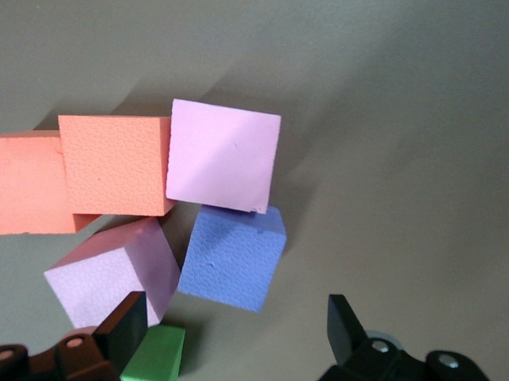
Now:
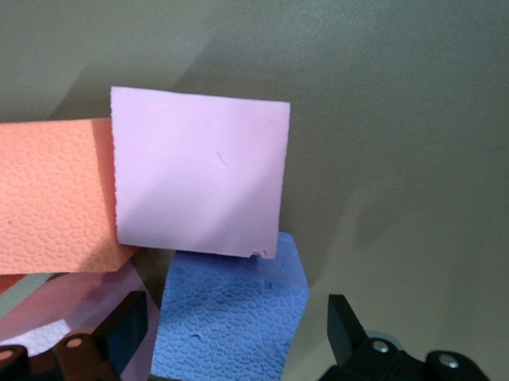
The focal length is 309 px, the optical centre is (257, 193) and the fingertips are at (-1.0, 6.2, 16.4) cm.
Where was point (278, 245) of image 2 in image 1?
[268, 208]
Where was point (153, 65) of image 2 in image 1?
[190, 81]
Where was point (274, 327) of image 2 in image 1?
[262, 260]
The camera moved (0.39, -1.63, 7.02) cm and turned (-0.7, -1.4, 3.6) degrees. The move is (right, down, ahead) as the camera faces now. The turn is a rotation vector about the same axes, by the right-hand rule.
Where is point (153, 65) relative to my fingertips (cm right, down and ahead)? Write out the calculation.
In image 1: (190, 81)
Lens distortion: small
Without the rotation = (190, 81) rotated by (0.7, 1.4, -3.6) degrees = (191, 82)
Disparity in x = 191 - 153 = 38 px
Pixels from centre = 191 - 257 = -66 px
Depth = (focal length * move right - pixels from centre * move ahead) / disparity = (309 * 0.39 - (-66) * 7.02) / 38 = (120.51 - (-463.32)) / 38 = 583.83 / 38 = 15.4 cm
Right of the camera = (x - centre x) * depth / focal length = (153 - 257) * 15.4 / 309 = -5.2 cm
Down from the camera = (y - centre y) * depth / focal length = (65 - 193) * 15.4 / 309 = -6.4 cm
Offset = (right, down, depth) - fingertips = (-5.2, -6.4, 15.4) - (-1.0, 6.2, 16.4) = (-4.2, -12.6, -1.0) cm
Would the fingertips close on that exact spot? no
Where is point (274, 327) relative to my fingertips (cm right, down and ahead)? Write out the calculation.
In image 1: (262, 260)
Lens distortion: small
Without the rotation = (262, 260) rotated by (0.7, 1.4, -3.6) degrees = (274, 255)
Disparity in y = 255 - 327 = -72 px
Pixels from centre = 255 - 193 = 62 px
Depth = (focal length * move down - pixels from centre * move ahead) / disparity = (309 * (-1.63) - 62 * 7.02) / (-72) = (-503.67 - 435.24) / (-72) = -938.91 / (-72) = 13.0 cm
Right of the camera = (x - centre x) * depth / focal length = (274 - 257) * 13.0 / 309 = 0.7 cm
Down from the camera = (y - centre y) * depth / focal length = (327 - 193) * 13.0 / 309 = 5.6 cm
Offset = (right, down, depth) - fingertips = (0.7, 5.6, 13.0) - (-1.0, 6.2, 16.4) = (1.7, -0.6, -3.4) cm
Would the fingertips close on that exact spot? maybe
